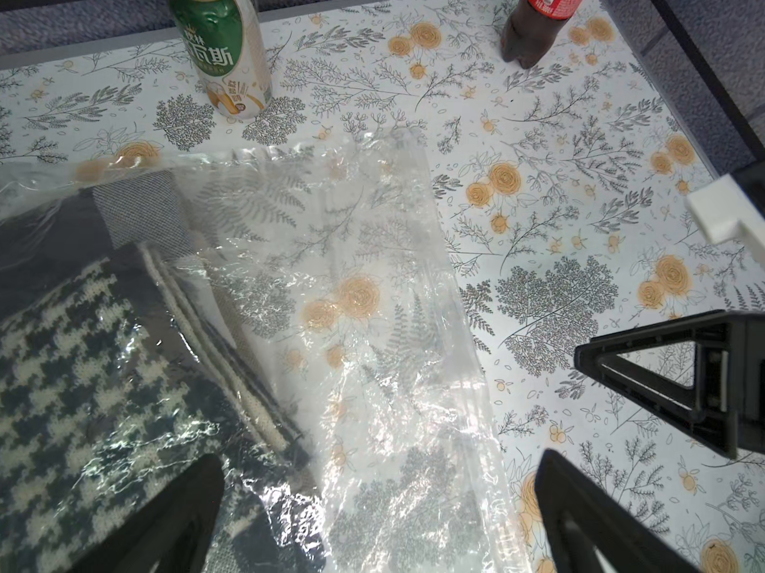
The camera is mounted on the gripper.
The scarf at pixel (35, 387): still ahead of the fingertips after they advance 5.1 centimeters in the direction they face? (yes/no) yes
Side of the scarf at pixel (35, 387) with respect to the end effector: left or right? left
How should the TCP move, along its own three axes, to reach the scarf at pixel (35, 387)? left: 18.5 centimeters, then down: 3.9 centimeters, then forward: 7.1 centimeters
